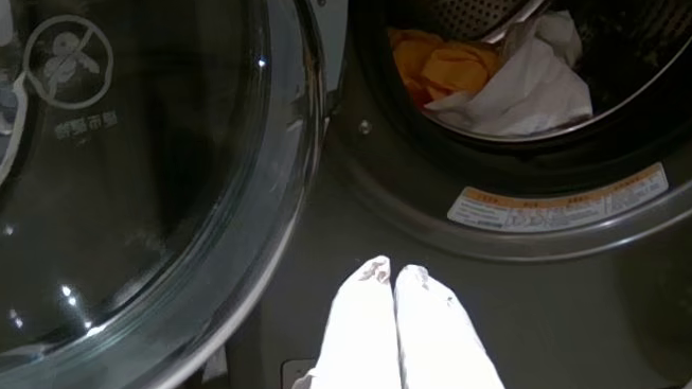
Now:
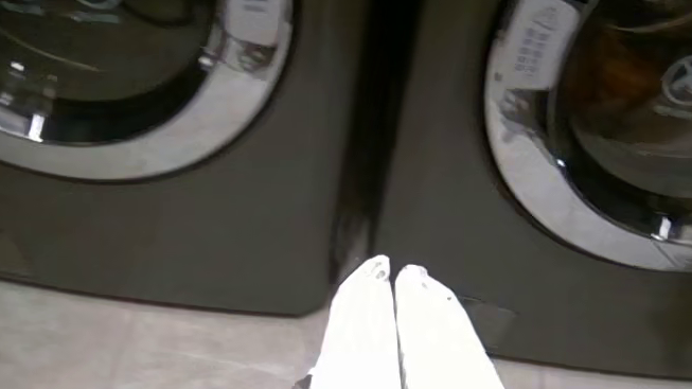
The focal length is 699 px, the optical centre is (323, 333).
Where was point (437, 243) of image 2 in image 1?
[298, 287]
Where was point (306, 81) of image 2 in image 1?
[73, 94]
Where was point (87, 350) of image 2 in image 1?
out of view
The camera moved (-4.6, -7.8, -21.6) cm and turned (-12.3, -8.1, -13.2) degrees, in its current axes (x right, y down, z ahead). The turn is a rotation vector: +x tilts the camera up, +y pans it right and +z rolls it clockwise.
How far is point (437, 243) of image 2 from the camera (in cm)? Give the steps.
In image 1: (298, 287)
Lens distortion: small
Corrected for the turn = (298, 287) rotated by (12.3, 8.1, 13.2) degrees = (427, 139)
Disparity in y = 139 − 243 = -104 px
Pixels from centre = 139 − 333 = -194 px
Depth = (focal length × move down − pixels from centre × move ahead) / disparity = (699 × (-7.8) − (-194) × (-21.6)) / (-104) = (-5452.2 − 4190.4) / (-104) = -9642.6 / (-104) = 92.7 cm
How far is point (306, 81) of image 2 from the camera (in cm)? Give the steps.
In image 1: (73, 94)
Lens distortion: small
Corrected for the turn = (73, 94) rotated by (12.3, 8.1, 13.2) degrees = (241, -122)
Disparity in y = -122 − 81 = -203 px
Pixels from centre = -122 − 333 = -455 px
Depth = (focal length × move down − pixels from centre × move ahead) / disparity = (699 × (-7.8) − (-455) × (-21.6)) / (-203) = (-5452.2 − 9828) / (-203) = -15280.2 / (-203) = 75.3 cm
